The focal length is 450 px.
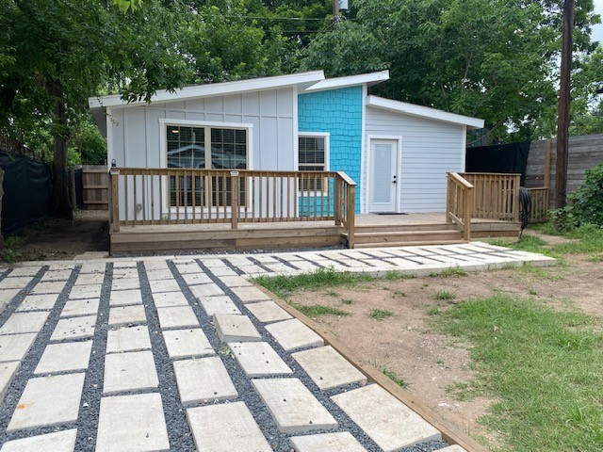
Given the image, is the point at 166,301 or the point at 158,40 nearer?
the point at 166,301

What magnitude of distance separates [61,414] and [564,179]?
391 inches

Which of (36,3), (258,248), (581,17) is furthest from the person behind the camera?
(581,17)

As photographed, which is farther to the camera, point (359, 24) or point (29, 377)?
point (359, 24)

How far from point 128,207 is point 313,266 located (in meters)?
3.67

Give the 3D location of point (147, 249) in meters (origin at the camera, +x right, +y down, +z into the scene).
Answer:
(-2.19, 0.33, 6.34)

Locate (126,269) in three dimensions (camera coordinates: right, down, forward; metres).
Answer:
(-2.03, 0.51, 5.18)

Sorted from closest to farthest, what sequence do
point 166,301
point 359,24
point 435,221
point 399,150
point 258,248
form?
1. point 166,301
2. point 258,248
3. point 435,221
4. point 399,150
5. point 359,24

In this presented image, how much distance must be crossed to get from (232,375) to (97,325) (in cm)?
136

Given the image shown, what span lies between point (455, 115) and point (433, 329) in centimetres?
816

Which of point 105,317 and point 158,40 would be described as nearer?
point 105,317

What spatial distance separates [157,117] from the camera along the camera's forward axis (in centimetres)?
771

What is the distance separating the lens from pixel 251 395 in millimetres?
2215

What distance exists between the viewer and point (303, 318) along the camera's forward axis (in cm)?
339

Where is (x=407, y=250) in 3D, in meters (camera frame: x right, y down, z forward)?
(1.58, 0.37, 6.66)

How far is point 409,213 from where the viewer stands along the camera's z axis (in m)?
10.2

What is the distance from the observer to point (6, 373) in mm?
2389

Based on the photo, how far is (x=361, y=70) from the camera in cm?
1355

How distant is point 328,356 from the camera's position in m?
2.70

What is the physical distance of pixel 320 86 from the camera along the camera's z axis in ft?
30.1

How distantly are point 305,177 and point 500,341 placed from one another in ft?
15.2

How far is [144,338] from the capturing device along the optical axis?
116 inches

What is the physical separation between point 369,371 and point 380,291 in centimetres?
205
